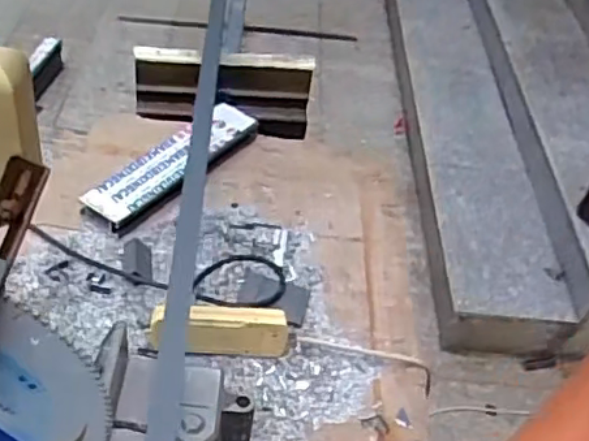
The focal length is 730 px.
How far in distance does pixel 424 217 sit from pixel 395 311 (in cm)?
127.9

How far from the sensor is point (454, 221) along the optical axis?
6.514ft

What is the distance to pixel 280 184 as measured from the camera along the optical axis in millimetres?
1139

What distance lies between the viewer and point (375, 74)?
284.6cm

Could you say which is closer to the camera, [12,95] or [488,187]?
[12,95]

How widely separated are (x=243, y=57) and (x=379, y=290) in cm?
50.8

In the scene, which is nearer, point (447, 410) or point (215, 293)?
point (215, 293)

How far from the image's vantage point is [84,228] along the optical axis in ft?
3.32

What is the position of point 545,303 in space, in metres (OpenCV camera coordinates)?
(0.600, 0.208, 1.835)

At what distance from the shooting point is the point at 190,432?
70.7 centimetres

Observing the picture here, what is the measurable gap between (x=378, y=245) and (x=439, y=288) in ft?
3.29

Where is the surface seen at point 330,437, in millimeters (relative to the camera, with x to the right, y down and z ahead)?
(40, 246, 812)

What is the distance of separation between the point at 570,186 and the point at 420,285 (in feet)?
1.50

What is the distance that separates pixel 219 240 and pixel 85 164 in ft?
0.81

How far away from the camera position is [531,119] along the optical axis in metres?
2.26

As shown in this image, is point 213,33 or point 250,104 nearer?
point 250,104

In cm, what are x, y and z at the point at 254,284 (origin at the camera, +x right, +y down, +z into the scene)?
(-5.4, 8.6, 97.0)

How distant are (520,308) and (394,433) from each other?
1079 millimetres

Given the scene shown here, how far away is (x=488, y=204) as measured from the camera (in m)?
2.08

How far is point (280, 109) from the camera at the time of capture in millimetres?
1311

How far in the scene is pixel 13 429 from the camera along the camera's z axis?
1.502 ft

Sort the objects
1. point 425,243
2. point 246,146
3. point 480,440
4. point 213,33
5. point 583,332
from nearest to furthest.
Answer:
point 246,146 < point 480,440 < point 583,332 < point 425,243 < point 213,33

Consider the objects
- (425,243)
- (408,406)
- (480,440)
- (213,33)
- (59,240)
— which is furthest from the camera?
(213,33)
